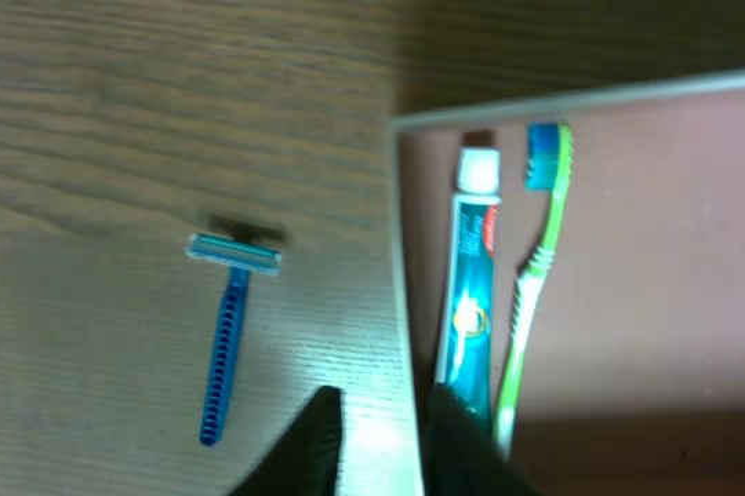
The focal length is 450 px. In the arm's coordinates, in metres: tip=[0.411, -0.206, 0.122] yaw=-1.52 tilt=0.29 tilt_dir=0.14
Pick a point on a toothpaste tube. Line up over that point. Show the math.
Toothpaste tube: pixel (467, 332)
Where the gripper would land: (378, 273)
Error right in the picture ≈ 0.042 m
Error up in the picture ≈ -0.023 m
Picture right, in the arm's axes = (cos(yaw), sin(yaw)) = (cos(-1.52), sin(-1.52)) = (0.051, -0.999)
Picture up, in the arm's axes = (-sin(yaw), cos(yaw)) = (0.999, 0.051)
Move = error right × picture right + error up × picture up = 0.042 × (0.051, -0.999) + (-0.023) × (0.999, 0.051) = (-0.021, -0.043) m
Target = tip + move = (0.411, -0.206) + (-0.021, -0.043) = (0.390, -0.249) m
Distance to move = √((-0.021)² + (-0.043)²) = 0.048 m
Lined up before the move (within 0.02 m)? 0.048 ≥ 0.02, so no
